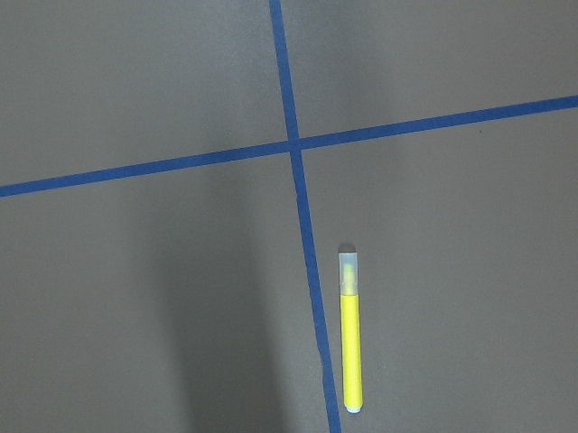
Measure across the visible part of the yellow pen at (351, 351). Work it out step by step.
Actual size ≈ 14.0 cm
Endpoints: (348, 251), (353, 413)
Size in pixels = √((353 - 348)² + (413 - 251)²) = 162 px
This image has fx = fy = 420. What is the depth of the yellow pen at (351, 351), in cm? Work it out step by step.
Depth = focal length · actual size / size in pixels = 420 · 14.0 / 162 = 36.3 cm
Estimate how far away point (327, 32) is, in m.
0.37
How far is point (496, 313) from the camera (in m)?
0.36
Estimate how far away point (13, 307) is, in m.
0.39
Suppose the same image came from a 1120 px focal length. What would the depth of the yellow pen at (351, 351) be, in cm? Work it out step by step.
Depth = focal length · actual size / size in pixels = 1120 · 14.0 / 162 = 96.8 cm
